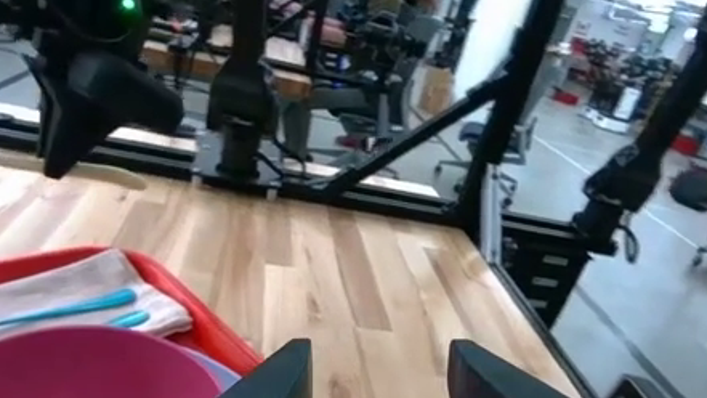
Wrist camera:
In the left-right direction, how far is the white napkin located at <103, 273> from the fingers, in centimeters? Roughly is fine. left: 23
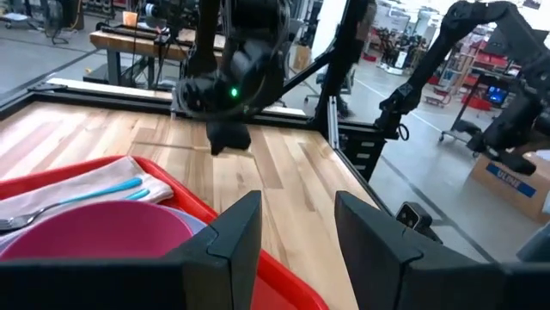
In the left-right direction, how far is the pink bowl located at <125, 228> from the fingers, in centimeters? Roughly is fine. left: 18
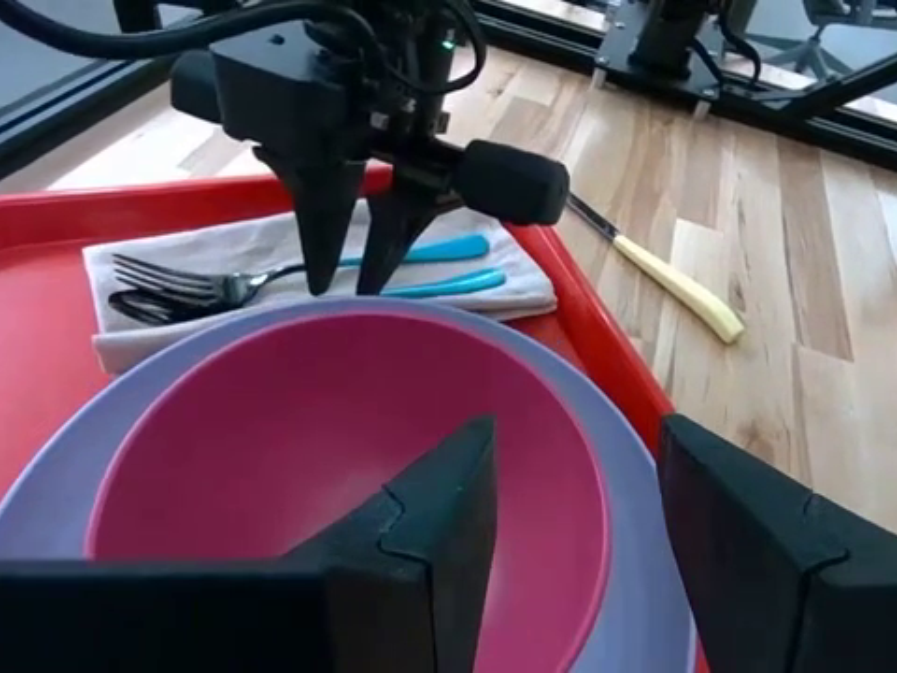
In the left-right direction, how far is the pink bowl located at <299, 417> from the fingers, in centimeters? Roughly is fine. left: 10
